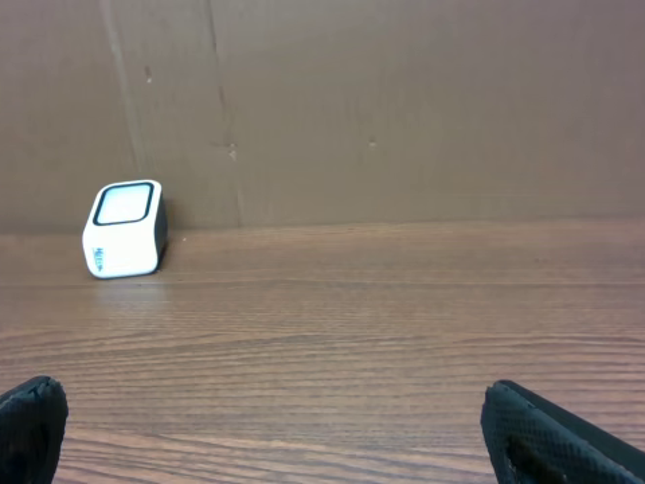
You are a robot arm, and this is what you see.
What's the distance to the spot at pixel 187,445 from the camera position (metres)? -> I'd estimate 0.299 metres.
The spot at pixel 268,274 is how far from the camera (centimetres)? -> 50.9 centimetres, roughly.
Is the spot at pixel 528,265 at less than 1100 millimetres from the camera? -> yes
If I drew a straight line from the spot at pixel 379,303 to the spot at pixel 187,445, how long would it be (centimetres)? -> That's roughly 22.8 centimetres.
